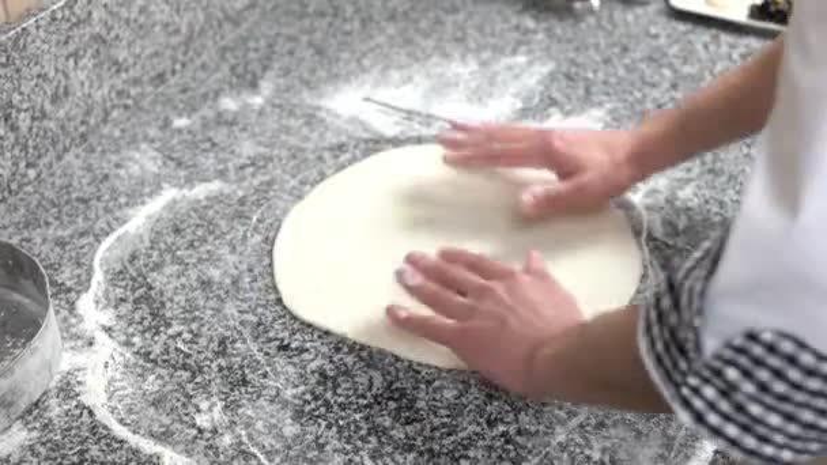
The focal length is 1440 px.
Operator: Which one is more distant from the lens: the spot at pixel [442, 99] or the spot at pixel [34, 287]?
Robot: the spot at pixel [442, 99]
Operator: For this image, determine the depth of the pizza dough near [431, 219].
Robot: roughly 1.39 m
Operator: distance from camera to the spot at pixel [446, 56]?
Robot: roughly 1.65 m
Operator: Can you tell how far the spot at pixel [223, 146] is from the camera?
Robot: roughly 1.49 m
